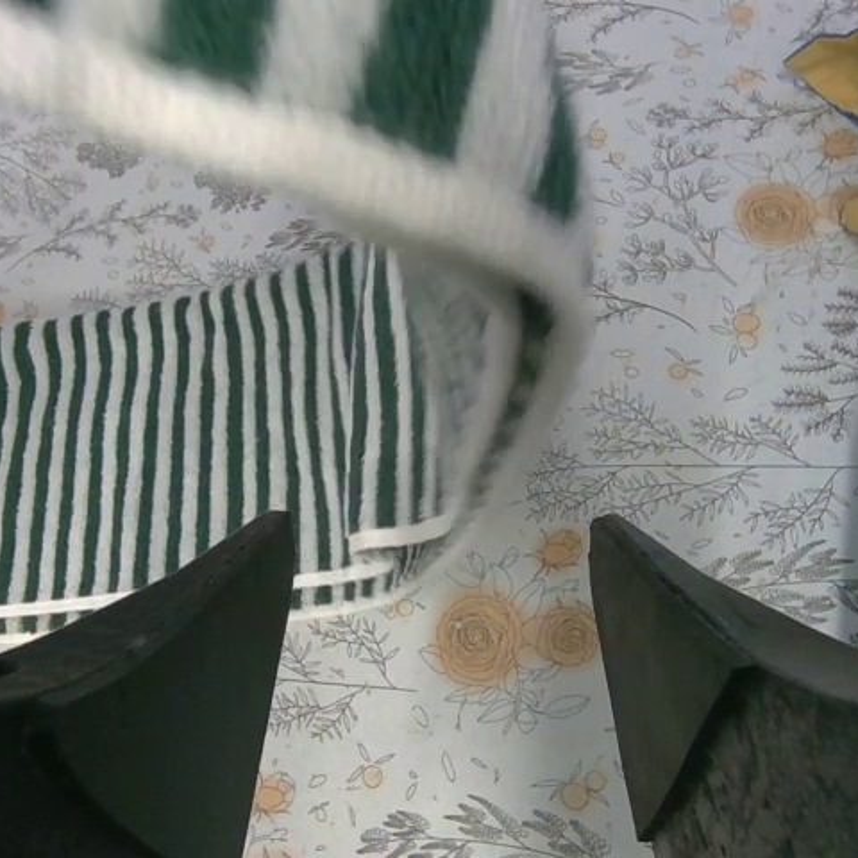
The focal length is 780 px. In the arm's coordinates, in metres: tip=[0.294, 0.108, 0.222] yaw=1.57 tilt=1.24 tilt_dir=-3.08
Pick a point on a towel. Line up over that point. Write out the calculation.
Towel: pixel (338, 392)
Where the gripper would land: (532, 642)
Offset right in the image ≈ -0.098 m
Offset up in the image ≈ 0.131 m
Image right, in the arm's axes = (cos(yaw), sin(yaw)) = (cos(1.57), sin(1.57)) = (0.001, 1.000)
Image up, in the arm's axes = (-sin(yaw), cos(yaw)) = (-1.000, 0.001)
Move = offset right × image right + offset up × image up = -0.098 × (0.001, 1.000) + 0.131 × (-1.000, 0.001) = (-0.131, -0.098) m
Target = tip + move = (0.294, 0.108) + (-0.131, -0.098) = (0.163, 0.010) m
Distance to move = √((-0.131)² + (-0.098)²) = 0.164 m
Already lined up (within 0.02 m)? 0.164 ≥ 0.02, so no
